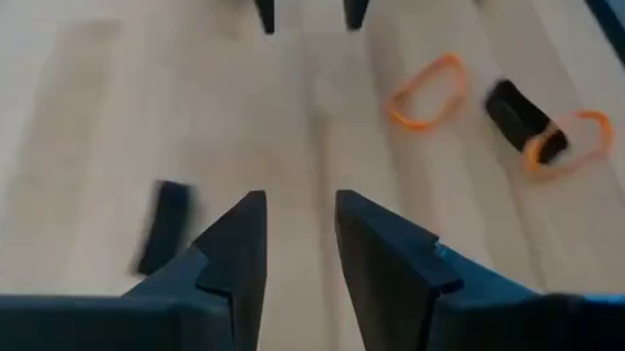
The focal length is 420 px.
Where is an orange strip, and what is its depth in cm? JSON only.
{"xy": [448, 62], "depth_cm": 30.1}
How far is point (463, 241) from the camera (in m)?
0.23
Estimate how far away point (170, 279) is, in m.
0.06
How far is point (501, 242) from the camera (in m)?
0.23
